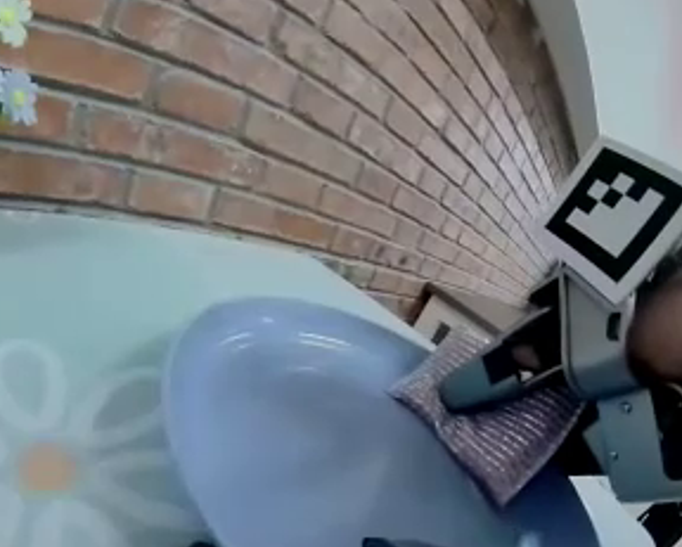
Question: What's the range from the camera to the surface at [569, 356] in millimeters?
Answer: Approximately 144 millimeters.

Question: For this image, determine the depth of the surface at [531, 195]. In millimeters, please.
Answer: Approximately 1271 millimeters.

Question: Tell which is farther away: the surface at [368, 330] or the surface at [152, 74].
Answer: The surface at [152, 74].

